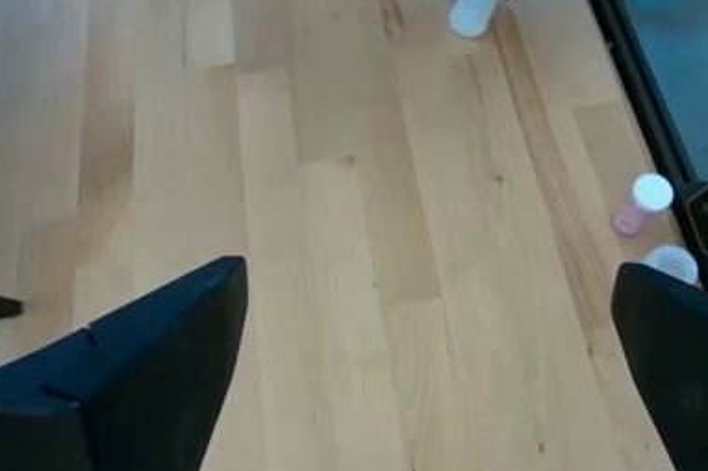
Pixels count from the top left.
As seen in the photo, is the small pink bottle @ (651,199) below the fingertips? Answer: No.
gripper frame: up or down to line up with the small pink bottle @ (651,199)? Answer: In the gripper's frame, the vertical direction toward the small pink bottle @ (651,199) is down.
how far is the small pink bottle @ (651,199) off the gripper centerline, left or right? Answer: Laterally, the small pink bottle @ (651,199) lies away from the gripper tips by 0.173 meters right.
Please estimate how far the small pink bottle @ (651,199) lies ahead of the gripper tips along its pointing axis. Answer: The forward distance from the fingertips along the gripper's pointing direction to the small pink bottle @ (651,199) is 0.280 meters.
